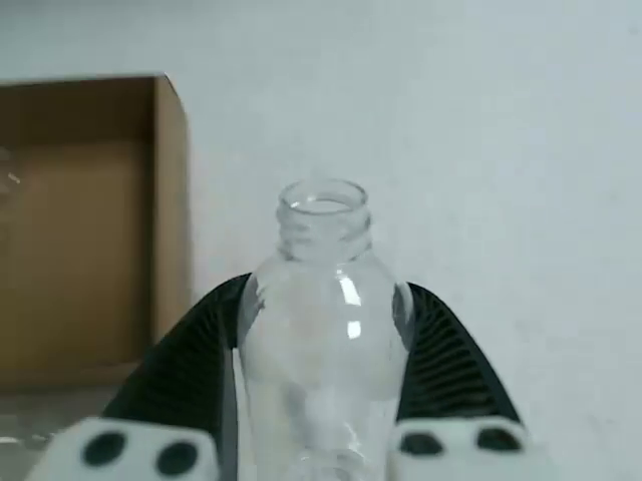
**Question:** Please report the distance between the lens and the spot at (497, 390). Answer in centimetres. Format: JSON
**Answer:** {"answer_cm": 8.9}

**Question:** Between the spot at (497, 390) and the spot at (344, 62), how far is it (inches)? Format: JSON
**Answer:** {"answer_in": 12.1}

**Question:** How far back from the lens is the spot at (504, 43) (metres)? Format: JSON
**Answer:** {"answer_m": 0.365}

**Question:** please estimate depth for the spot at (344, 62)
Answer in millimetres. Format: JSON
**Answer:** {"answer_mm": 346}

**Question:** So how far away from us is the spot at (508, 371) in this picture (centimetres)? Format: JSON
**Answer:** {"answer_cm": 24.9}

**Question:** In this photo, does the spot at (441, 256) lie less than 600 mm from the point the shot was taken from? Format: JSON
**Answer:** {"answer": true}

